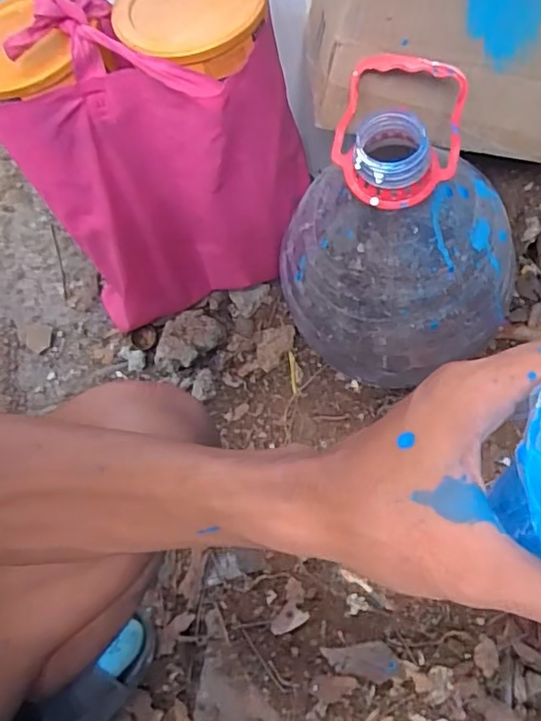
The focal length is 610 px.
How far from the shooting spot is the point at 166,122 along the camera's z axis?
52.2 cm

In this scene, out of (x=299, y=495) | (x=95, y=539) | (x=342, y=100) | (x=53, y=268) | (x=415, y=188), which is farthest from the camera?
(x=53, y=268)

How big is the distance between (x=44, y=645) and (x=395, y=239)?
0.380m

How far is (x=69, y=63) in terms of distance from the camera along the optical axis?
0.482 meters

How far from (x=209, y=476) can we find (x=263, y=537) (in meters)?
0.033

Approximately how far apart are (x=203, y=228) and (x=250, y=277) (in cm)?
10.2

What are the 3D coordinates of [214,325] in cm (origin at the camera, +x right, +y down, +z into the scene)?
(-6.6, -4.5, 74.8)

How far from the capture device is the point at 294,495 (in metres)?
0.238

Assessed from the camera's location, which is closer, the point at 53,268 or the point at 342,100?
the point at 342,100

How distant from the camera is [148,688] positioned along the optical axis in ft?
2.052

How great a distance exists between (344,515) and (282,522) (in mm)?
27

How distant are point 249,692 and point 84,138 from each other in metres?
0.513

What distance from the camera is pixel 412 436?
0.216 m

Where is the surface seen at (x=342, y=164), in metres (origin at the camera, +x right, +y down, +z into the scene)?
(0.060, -0.161, 0.486)

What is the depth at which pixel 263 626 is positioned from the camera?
23.20 inches

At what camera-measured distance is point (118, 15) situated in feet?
1.657

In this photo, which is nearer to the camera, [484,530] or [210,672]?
[484,530]

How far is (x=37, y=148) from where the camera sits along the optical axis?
0.529 metres

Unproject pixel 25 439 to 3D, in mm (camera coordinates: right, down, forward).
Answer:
(-116, 37, 306)

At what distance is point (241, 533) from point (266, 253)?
0.483 m

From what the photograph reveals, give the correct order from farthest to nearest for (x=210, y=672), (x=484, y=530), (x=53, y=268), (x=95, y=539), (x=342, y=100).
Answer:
(x=53, y=268) > (x=210, y=672) > (x=342, y=100) > (x=95, y=539) > (x=484, y=530)

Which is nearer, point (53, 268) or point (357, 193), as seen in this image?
point (357, 193)

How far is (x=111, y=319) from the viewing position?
78.4 cm
